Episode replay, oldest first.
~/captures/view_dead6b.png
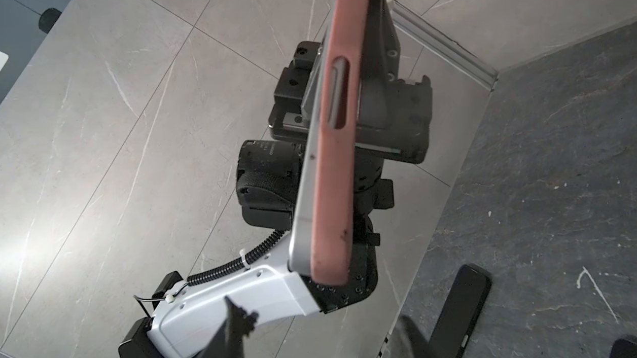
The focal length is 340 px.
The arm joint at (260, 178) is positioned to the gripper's left.
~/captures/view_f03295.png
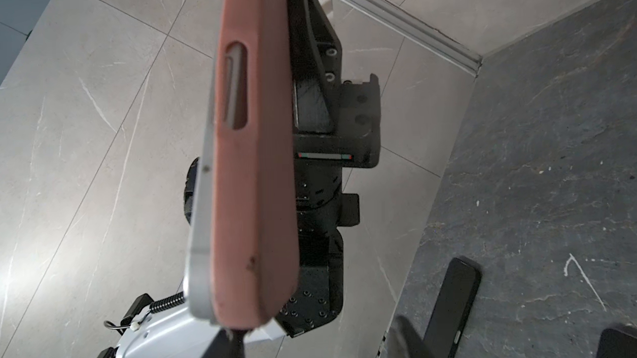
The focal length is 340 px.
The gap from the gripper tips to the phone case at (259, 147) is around 52 mm.
